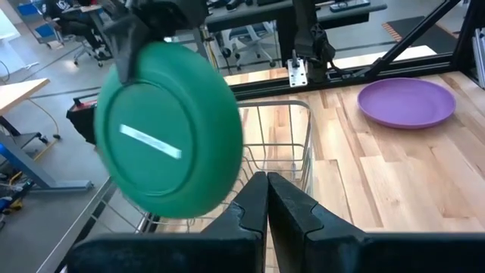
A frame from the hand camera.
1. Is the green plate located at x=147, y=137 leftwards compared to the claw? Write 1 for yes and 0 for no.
1
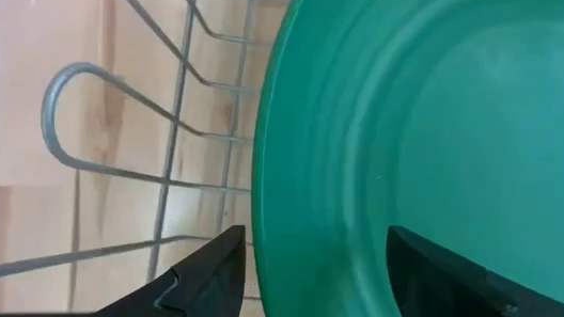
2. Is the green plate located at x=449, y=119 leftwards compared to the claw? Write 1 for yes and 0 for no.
0
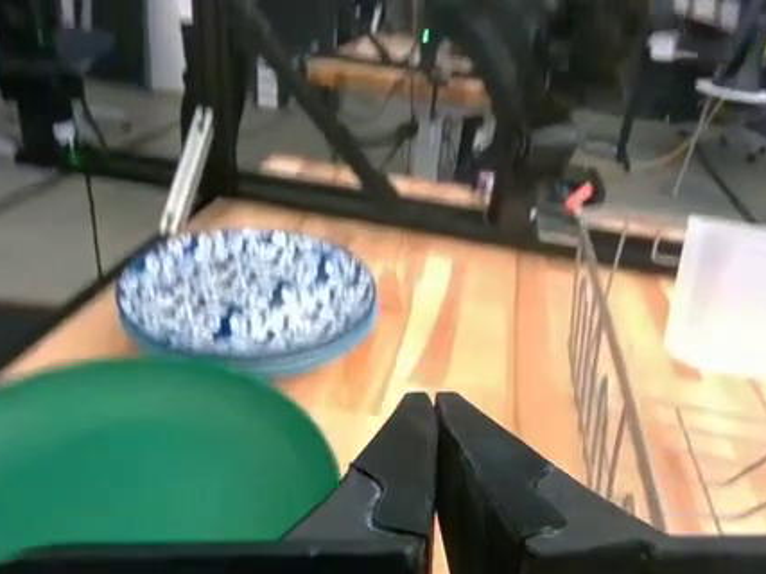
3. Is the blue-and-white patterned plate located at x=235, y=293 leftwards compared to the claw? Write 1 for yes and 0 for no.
1
